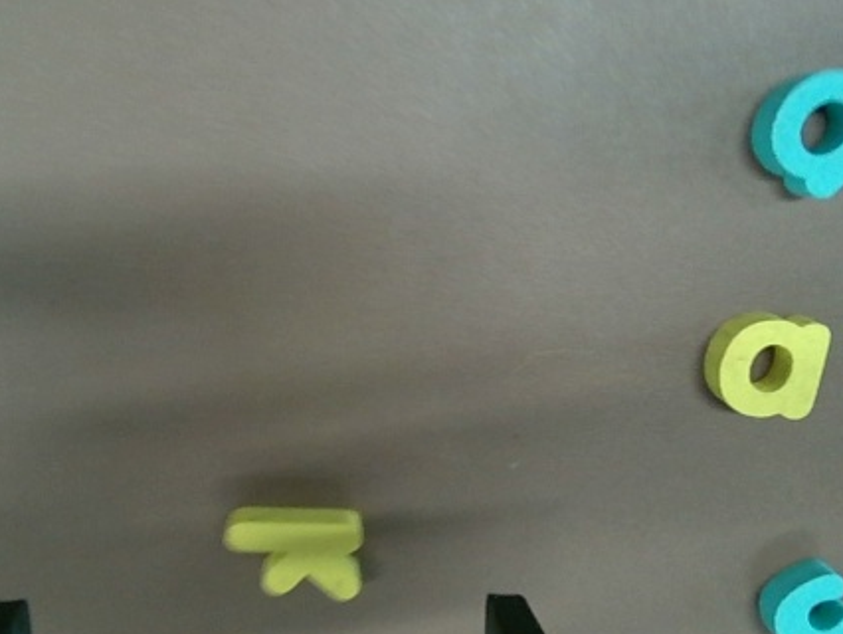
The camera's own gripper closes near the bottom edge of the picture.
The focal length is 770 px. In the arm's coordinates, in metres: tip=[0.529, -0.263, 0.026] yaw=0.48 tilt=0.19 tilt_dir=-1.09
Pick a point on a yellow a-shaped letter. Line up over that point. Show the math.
Yellow a-shaped letter: pixel (766, 367)
Spot straight below the gripper: (269, 542)
Gap right in the picture ≈ 0.124 m
Gap up in the picture ≈ 0.040 m
Picture right, in the arm's axes = (cos(yaw), sin(yaw)) = (cos(0.48), sin(0.48)) = (0.887, 0.462)
Picture up, in the arm's axes = (-sin(yaw), cos(yaw)) = (-0.462, 0.887)
Move = gap right × picture right + gap up × picture up = 0.124 × (0.887, 0.462) + 0.040 × (-0.462, 0.887) = (0.092, 0.093) m
New position = tip + move = (0.529, -0.263) + (0.092, 0.093) = (0.621, -0.170) m
Length of the move = √(0.092² + 0.093²) = 0.131 m
Lined up already (within 0.02 m)? 0.131 ≥ 0.02, so no
